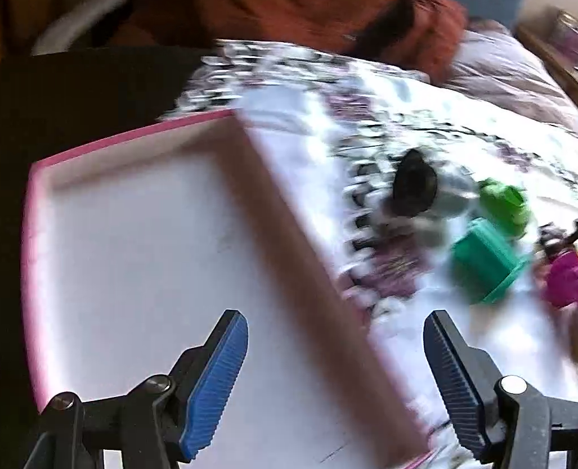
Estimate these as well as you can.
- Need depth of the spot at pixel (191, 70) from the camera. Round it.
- 37 centimetres
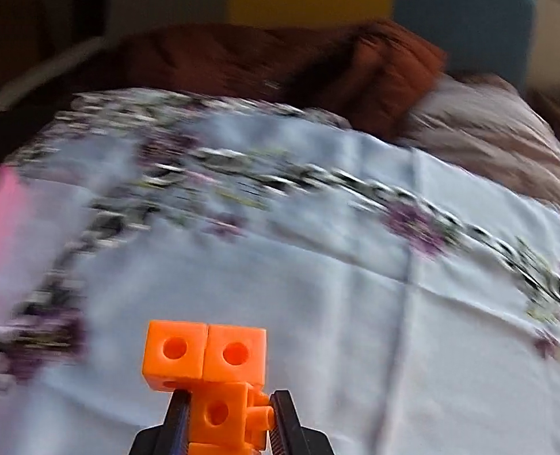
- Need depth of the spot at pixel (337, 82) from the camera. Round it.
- 53 centimetres
